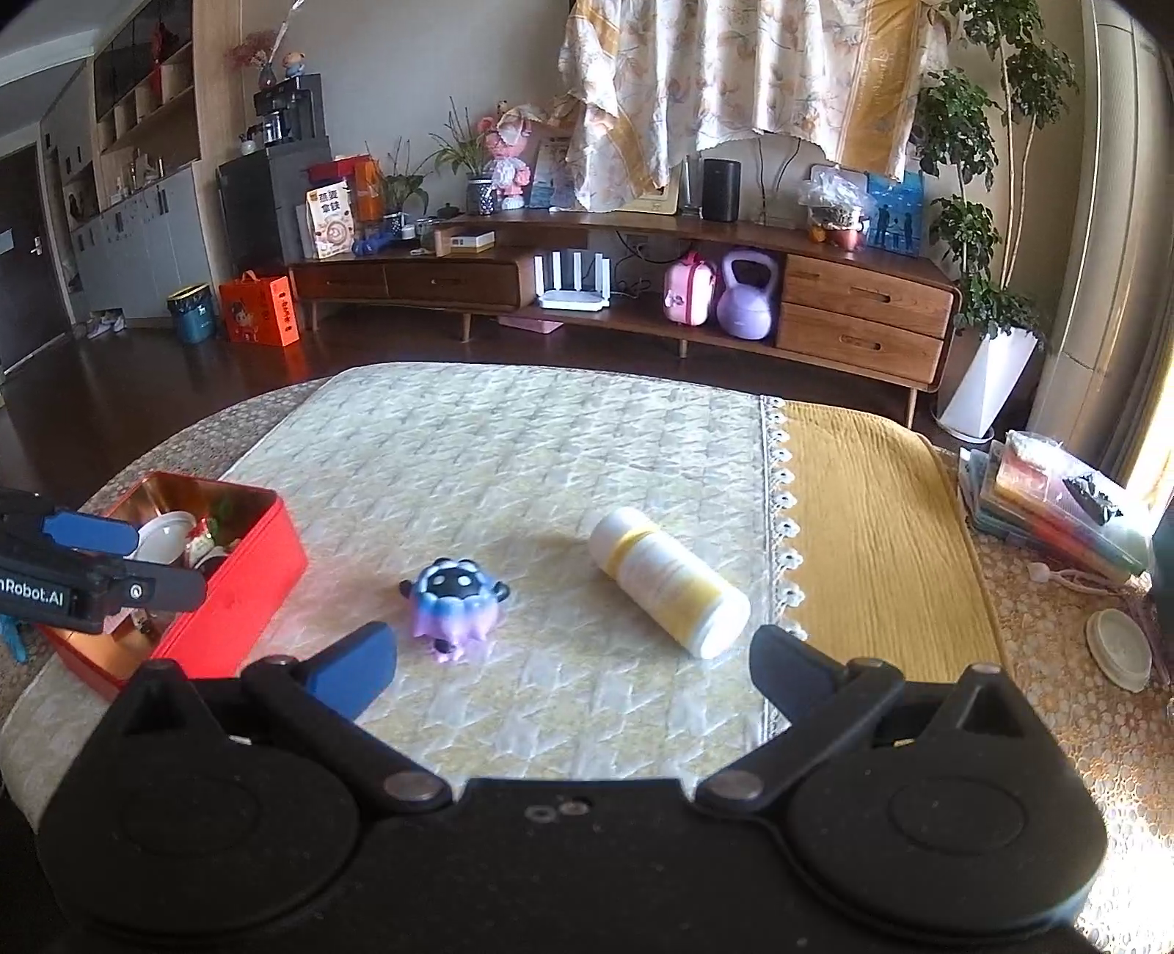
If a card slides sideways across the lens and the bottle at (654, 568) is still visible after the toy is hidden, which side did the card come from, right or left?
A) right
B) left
B) left
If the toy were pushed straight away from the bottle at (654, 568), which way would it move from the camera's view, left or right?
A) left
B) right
A) left
